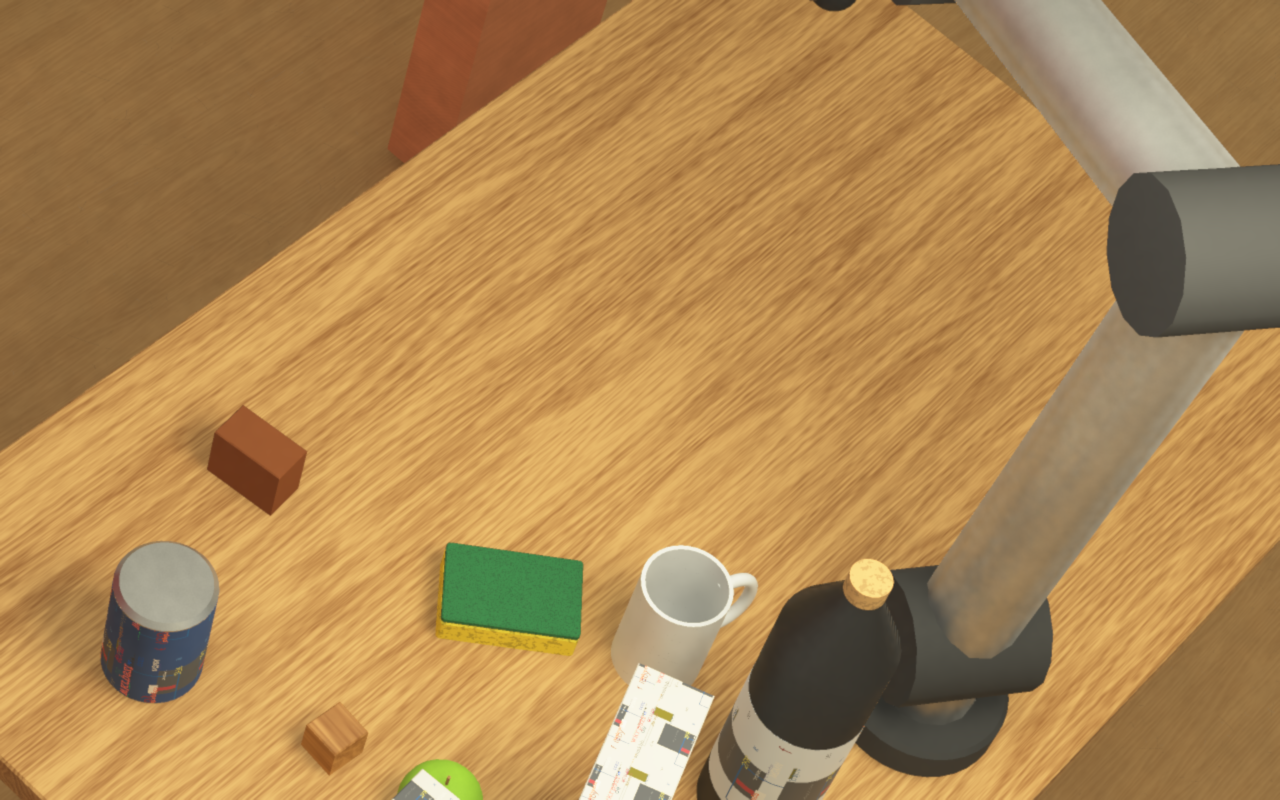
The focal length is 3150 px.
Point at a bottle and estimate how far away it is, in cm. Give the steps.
Pixel: (808, 692)
Edge pixels: (755, 663), (866, 720)
Size in pixels = sqrt((866 - 755)^2 + (720 - 663)^2) = 125 px
Actual size: about 8.5 cm
Depth = focal length * actual size / size in pixels = 3150 * 8.5 / 125 = 214.2 cm
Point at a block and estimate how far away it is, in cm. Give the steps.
Pixel: (334, 738)
Edge pixels: (313, 757), (355, 719)
Size in pixels = sqrt((355 - 313)^2 + (757 - 719)^2) = 57 px
Actual size: about 4.1 cm
Depth = focal length * actual size / size in pixels = 3150 * 4.1 / 57 = 226.6 cm
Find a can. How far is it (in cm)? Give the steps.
Pixel: (159, 621)
Edge pixels: (107, 612), (210, 632)
Size in pixels = sqrt((210 - 107)^2 + (632 - 612)^2) = 105 px
Actual size: about 7.3 cm
Depth = focal length * actual size / size in pixels = 3150 * 7.3 / 105 = 219.0 cm
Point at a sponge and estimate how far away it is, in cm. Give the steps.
Pixel: (509, 599)
Edge pixels: (438, 589), (581, 608)
Size in pixels = sqrt((581 - 438)^2 + (608 - 589)^2) = 144 px
Actual size: about 10.8 cm
Depth = focal length * actual size / size in pixels = 3150 * 10.8 / 144 = 236.2 cm
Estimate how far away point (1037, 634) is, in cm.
228.7
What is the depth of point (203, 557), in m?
2.213
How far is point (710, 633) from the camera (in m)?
2.299
